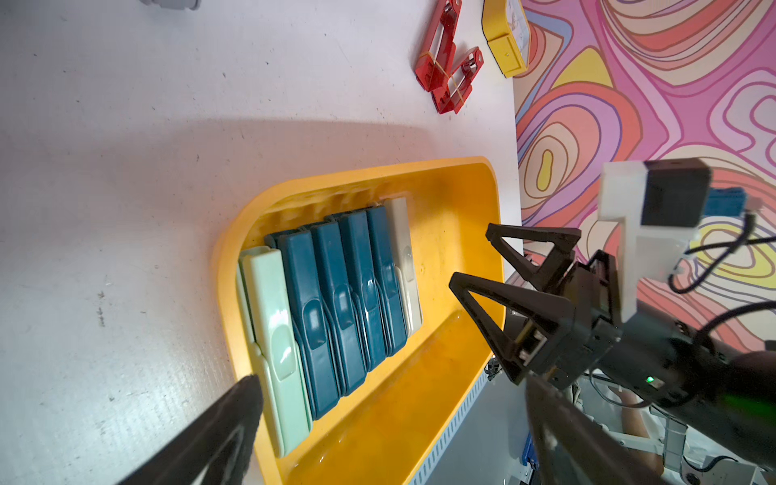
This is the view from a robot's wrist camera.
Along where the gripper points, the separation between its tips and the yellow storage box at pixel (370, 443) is 8.2 centimetres.
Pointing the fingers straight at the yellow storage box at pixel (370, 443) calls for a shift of 1.7 centimetres to the left and 18.5 centimetres down.
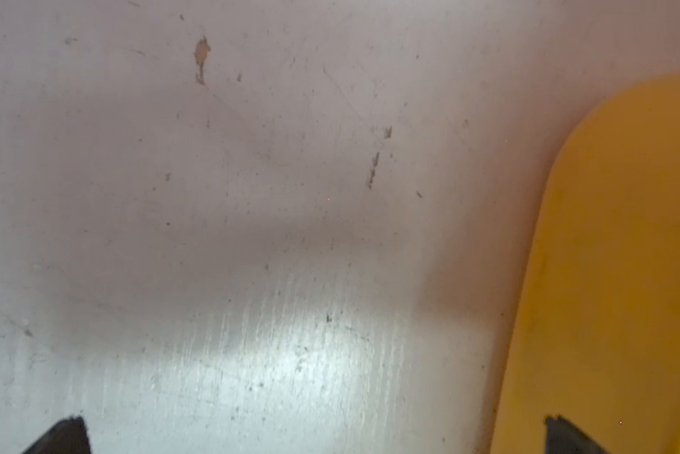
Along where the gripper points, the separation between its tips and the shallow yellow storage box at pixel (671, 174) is 2.6 centimetres.
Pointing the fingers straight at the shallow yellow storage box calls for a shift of 7.5 centimetres to the right and 4.5 centimetres up.
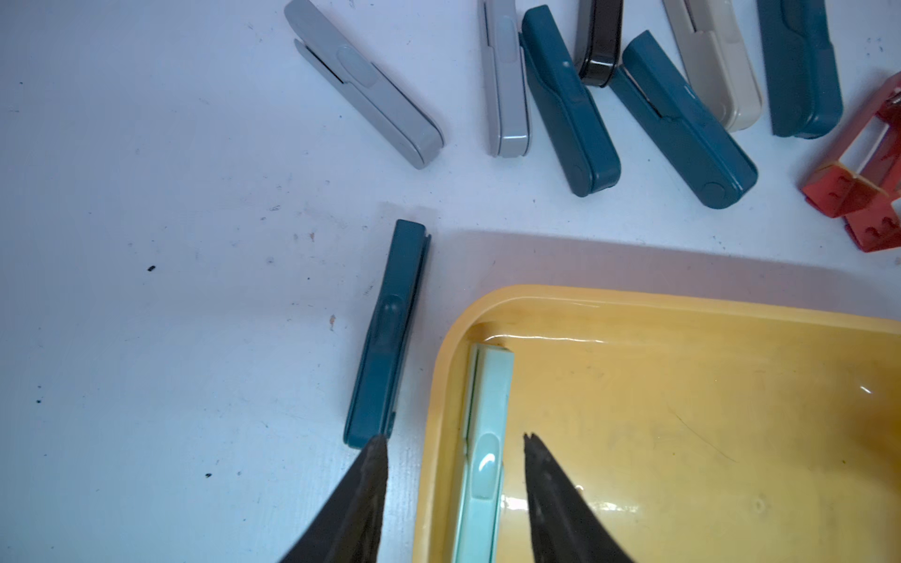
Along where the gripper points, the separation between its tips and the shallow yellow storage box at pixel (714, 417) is 9.9 centimetres.
